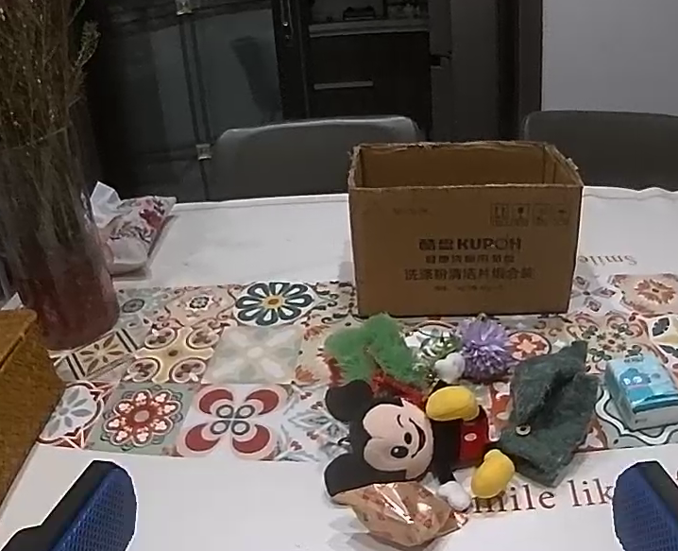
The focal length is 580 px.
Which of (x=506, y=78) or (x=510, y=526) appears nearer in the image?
(x=510, y=526)

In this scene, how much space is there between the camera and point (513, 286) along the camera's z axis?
59.4 centimetres

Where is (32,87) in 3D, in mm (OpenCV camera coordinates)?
(-311, -192, 508)

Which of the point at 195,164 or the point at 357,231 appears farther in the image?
the point at 195,164

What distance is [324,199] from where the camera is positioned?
3.136 feet

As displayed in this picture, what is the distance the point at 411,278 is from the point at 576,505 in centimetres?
29.2

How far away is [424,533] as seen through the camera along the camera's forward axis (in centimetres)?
35.7

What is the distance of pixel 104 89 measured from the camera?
1872 mm

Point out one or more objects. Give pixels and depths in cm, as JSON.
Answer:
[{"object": "blue tissue pack", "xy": [646, 402], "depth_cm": 43.3}, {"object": "mouse plush toy", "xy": [415, 439], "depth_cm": 40.9}, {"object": "green fuzzy toy", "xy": [377, 350], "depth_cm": 49.4}, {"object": "open cardboard box", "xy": [466, 241], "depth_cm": 57.3}, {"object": "purple spiky ball", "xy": [485, 350], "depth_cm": 49.8}, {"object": "shiny gold wrapped packet", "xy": [405, 510], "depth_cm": 35.8}]

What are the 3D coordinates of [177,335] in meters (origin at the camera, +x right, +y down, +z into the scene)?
(-0.184, 0.066, 0.639)

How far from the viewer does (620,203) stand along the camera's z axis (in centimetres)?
85.9

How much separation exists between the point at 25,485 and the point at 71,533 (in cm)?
45.6

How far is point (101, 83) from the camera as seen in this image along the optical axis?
186.3cm

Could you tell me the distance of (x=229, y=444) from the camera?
1.582ft

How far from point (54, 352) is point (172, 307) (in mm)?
158

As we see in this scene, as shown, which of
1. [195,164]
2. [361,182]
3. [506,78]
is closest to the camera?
[361,182]

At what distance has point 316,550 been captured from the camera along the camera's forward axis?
381 mm

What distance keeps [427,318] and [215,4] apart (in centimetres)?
150.3
